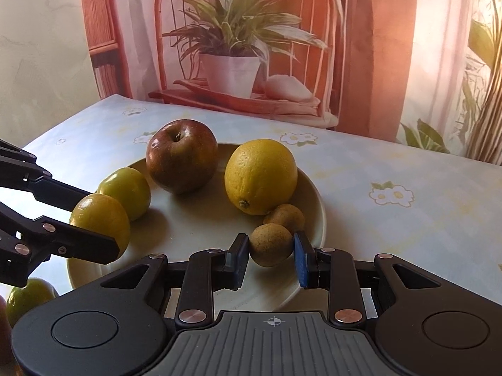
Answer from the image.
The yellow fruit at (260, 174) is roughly 2.1 inches across.
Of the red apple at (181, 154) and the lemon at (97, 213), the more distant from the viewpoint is the red apple.
